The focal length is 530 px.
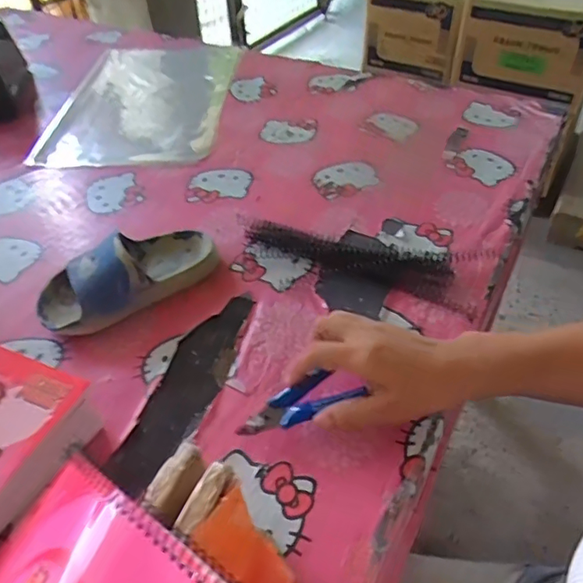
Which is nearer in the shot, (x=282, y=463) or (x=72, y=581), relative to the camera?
(x=72, y=581)

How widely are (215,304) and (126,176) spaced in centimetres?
27.3

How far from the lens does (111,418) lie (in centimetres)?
43.3

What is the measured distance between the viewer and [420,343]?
388mm

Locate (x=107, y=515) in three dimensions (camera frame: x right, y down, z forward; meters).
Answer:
(-0.091, 0.111, 0.265)

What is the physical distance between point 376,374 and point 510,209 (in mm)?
323

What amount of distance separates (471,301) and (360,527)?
0.236 m

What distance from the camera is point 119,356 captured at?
482 millimetres

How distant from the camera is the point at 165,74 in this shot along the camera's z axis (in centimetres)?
88.8

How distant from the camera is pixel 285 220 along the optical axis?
0.614m

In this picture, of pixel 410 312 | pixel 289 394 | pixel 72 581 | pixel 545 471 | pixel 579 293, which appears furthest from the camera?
pixel 579 293

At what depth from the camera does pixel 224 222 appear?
611 millimetres

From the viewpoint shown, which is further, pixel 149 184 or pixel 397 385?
pixel 149 184

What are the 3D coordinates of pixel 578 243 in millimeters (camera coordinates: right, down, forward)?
(953, -158, 1721)

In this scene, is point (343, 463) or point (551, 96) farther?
point (551, 96)

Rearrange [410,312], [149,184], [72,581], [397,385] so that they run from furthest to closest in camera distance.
[149,184] > [410,312] > [397,385] > [72,581]

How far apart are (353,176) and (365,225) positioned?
10.0 cm

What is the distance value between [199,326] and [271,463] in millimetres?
158

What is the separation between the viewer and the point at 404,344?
0.386 m

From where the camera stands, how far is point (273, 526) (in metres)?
0.367

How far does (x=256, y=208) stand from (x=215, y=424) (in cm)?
29.4

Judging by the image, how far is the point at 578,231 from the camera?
1691 millimetres

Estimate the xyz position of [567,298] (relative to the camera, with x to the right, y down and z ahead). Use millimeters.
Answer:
(834, 21, 1574)
